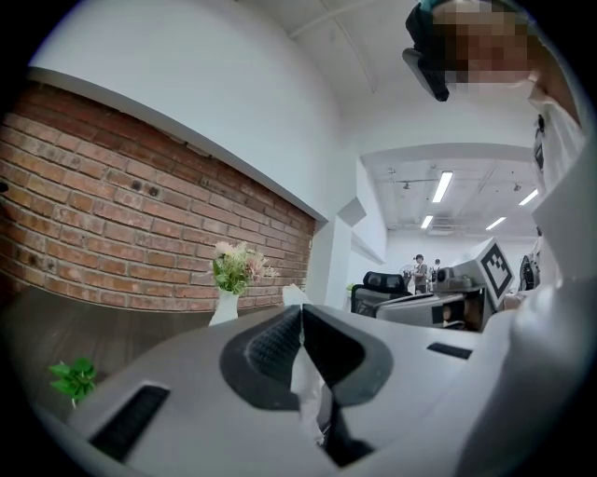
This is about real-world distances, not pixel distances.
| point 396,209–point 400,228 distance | 1.0 m. |
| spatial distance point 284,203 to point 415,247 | 5.2 m. |
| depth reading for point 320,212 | 1.0 m. |
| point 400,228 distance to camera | 4.4 m. |
